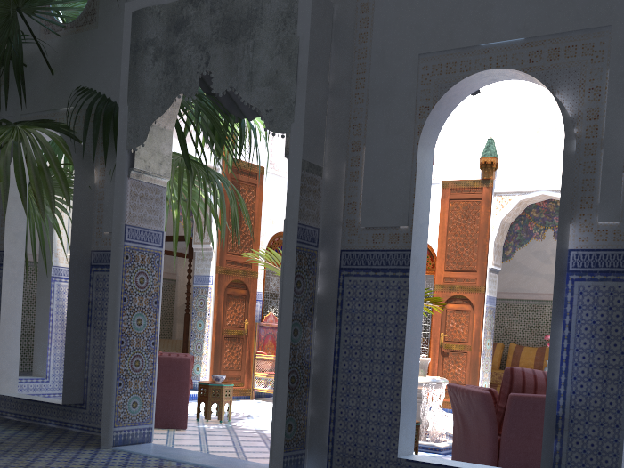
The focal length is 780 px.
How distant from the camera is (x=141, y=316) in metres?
4.37

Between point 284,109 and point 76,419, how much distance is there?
239 centimetres

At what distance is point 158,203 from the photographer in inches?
178

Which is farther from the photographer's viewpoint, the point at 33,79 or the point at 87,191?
the point at 33,79

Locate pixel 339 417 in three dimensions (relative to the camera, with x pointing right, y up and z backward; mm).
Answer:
(130, -880, -3673)

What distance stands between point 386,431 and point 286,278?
851 millimetres

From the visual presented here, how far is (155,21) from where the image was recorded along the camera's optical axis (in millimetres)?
4328

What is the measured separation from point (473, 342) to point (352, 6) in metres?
4.97

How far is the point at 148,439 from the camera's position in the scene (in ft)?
14.3

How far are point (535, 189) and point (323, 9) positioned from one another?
472 centimetres

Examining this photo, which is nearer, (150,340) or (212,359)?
(150,340)

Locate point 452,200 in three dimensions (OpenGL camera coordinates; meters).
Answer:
(1.53, 0.36, -8.54)

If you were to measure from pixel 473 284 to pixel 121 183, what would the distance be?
4832 millimetres

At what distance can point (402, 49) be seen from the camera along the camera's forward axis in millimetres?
3751

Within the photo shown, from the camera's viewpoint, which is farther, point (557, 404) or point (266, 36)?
point (266, 36)

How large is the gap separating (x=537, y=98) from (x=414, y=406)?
5.61 m

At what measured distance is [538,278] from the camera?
1027 cm

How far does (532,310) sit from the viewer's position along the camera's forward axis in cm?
1025

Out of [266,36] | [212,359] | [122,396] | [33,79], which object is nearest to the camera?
[266,36]

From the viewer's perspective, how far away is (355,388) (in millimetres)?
3645

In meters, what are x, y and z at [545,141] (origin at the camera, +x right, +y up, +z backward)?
(2.40, 0.94, -8.12)

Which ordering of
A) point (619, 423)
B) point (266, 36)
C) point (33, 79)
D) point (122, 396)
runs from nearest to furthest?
point (619, 423), point (266, 36), point (122, 396), point (33, 79)

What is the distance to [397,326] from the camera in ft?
11.7
